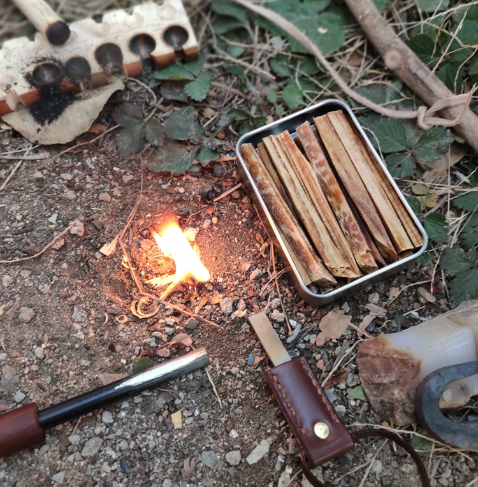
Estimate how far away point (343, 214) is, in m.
0.327
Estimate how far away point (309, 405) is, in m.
0.292
